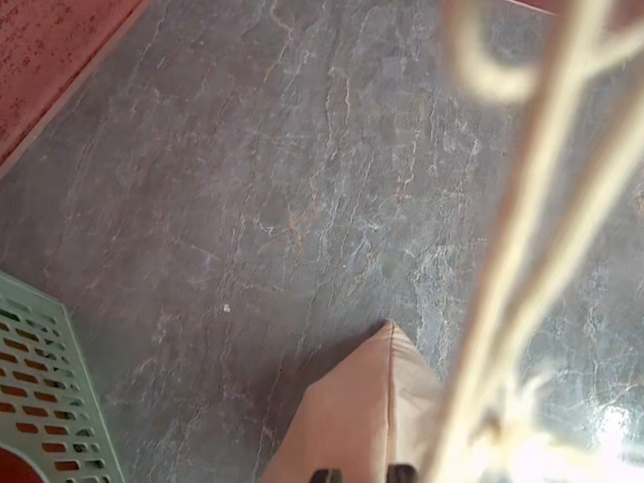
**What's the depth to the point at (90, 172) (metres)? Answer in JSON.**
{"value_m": 0.496}

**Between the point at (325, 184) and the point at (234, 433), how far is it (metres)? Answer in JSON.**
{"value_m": 0.230}

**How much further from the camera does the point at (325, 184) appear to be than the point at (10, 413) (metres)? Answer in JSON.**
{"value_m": 0.167}

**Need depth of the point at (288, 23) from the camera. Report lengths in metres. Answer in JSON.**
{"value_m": 0.553}

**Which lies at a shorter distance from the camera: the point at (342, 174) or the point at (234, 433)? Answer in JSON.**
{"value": "point at (234, 433)"}

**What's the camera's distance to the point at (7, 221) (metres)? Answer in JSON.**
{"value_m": 0.483}

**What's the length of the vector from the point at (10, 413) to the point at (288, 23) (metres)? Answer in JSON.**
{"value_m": 0.452}

